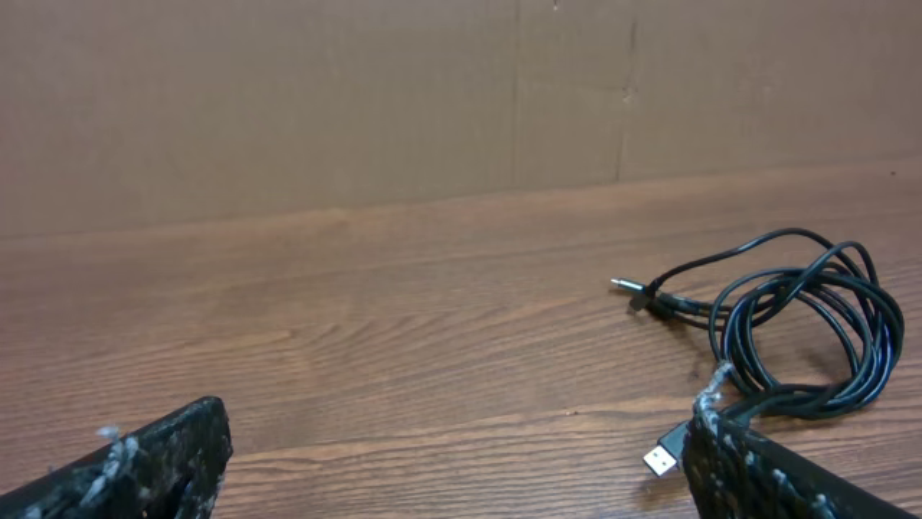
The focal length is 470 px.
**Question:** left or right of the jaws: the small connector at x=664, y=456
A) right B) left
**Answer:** A

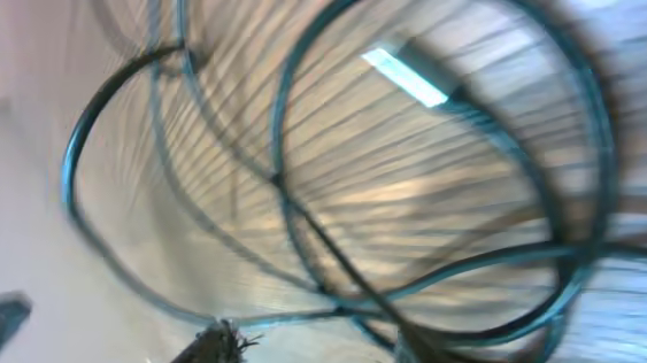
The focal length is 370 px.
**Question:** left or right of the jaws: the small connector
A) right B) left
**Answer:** A

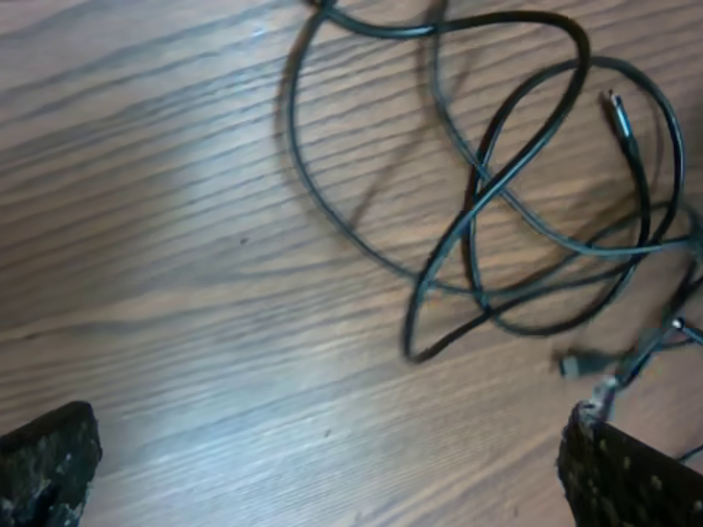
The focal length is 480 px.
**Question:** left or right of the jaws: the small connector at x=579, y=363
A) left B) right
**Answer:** B

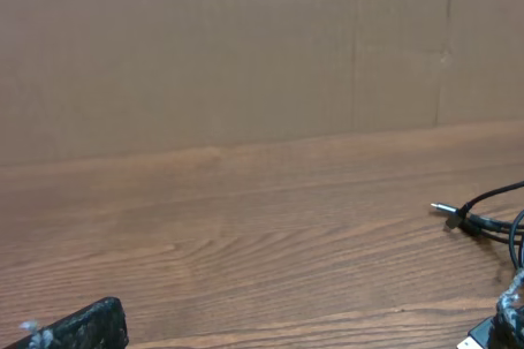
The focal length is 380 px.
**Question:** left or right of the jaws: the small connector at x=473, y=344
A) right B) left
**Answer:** A

